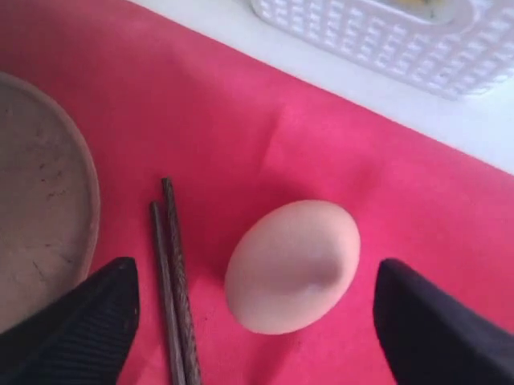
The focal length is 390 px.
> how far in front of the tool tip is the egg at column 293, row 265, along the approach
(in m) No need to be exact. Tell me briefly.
0.02m in the pointing direction.
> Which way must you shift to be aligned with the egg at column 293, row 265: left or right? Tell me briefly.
For the egg at column 293, row 265, it's right.
